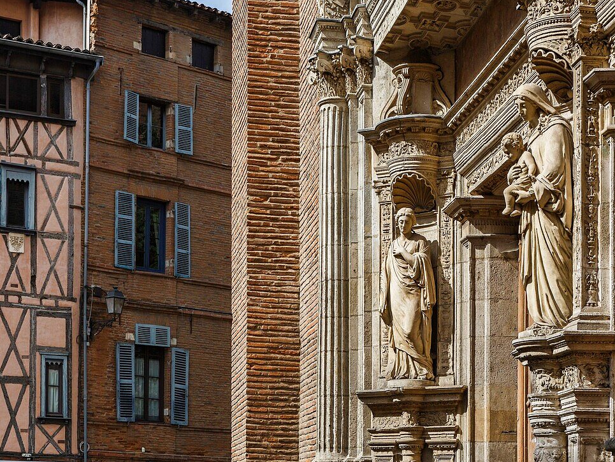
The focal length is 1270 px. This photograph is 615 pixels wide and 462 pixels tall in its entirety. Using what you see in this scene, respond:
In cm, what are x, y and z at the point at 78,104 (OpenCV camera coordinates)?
(-510, -282, 2830)

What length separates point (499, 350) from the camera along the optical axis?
10.7m

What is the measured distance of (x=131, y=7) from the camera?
2967cm

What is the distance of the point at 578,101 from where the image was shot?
7.37m

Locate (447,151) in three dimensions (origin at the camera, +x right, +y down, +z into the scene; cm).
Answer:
(128, -72, 1158)

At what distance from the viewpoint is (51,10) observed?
29.0m

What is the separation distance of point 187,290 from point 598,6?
73.4ft

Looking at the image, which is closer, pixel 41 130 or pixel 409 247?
pixel 409 247

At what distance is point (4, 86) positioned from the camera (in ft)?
90.2

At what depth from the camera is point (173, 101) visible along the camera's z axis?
30.0m

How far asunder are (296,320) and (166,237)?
14.5 metres

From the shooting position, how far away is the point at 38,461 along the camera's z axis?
84.8ft

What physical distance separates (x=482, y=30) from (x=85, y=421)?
17.7 m

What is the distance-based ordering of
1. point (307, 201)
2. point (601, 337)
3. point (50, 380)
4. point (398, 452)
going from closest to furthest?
point (601, 337) < point (398, 452) < point (307, 201) < point (50, 380)

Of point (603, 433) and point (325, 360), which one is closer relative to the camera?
point (603, 433)

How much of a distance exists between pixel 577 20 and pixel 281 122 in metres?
8.46

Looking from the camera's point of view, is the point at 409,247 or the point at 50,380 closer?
the point at 409,247

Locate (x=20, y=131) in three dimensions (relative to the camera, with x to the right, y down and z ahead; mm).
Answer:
(-6193, -2140, 27385)

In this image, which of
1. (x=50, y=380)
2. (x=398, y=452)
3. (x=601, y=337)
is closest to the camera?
(x=601, y=337)

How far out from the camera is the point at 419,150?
11554 millimetres

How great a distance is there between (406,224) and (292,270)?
401 cm

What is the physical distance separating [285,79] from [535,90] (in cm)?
796

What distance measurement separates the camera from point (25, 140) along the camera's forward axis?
27.4 meters
